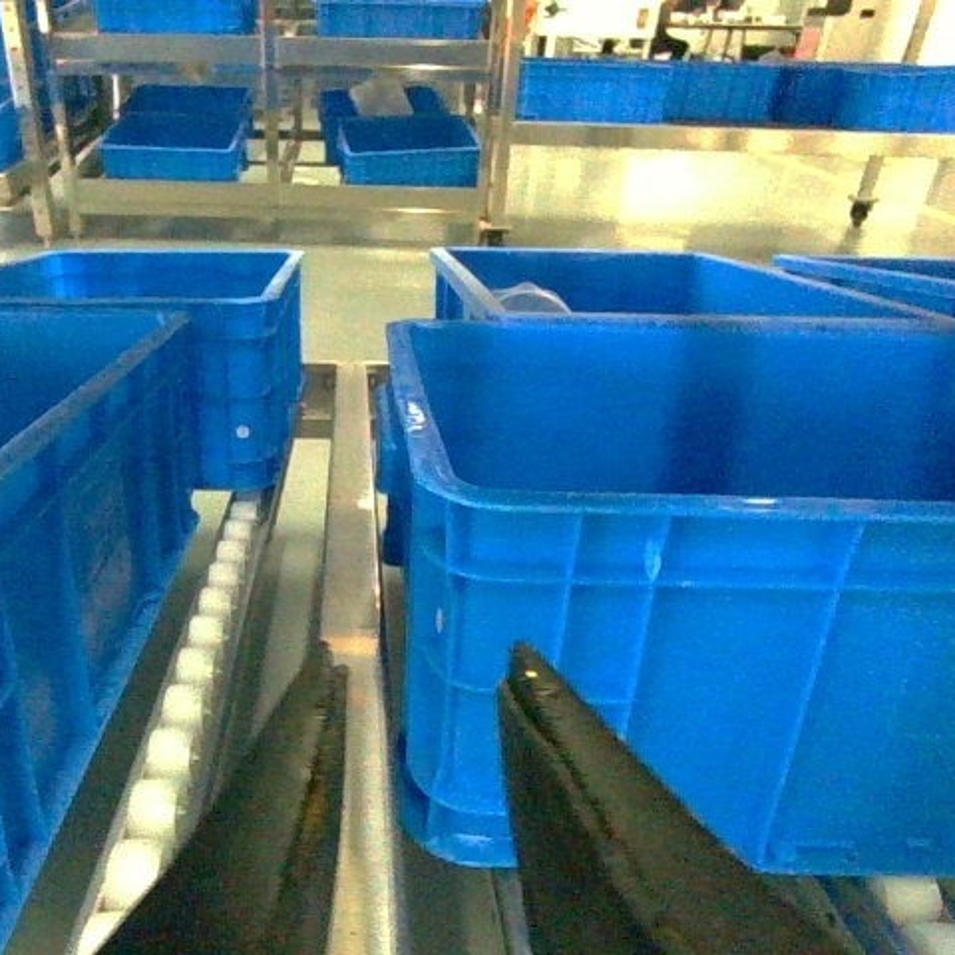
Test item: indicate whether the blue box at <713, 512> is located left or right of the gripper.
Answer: Right.
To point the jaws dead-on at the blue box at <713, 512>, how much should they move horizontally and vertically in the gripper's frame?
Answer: Right: 105 millimeters, down: 66 millimeters.
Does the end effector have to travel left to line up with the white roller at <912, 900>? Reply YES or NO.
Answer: NO.
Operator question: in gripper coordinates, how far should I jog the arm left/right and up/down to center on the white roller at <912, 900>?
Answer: Right: 220 millimeters, down: 243 millimeters.
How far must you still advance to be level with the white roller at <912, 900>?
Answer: Around 124 millimeters.
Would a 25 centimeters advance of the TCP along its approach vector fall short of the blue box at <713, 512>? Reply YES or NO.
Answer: NO.
